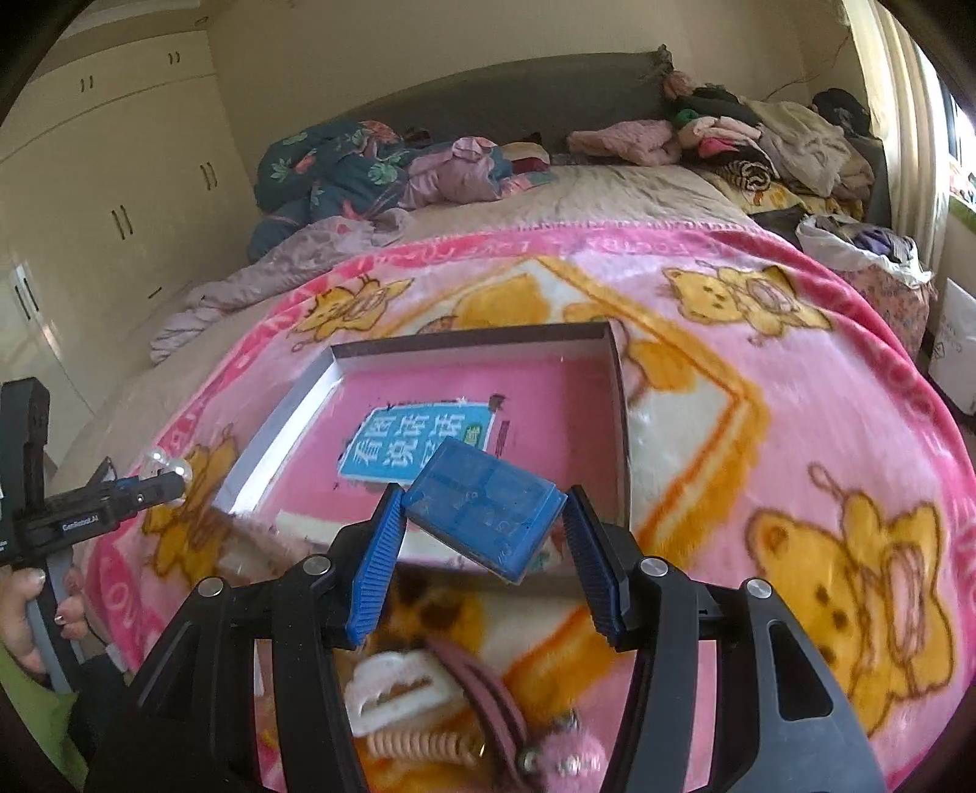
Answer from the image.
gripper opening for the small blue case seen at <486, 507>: 3 cm
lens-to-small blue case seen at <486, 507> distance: 10 cm
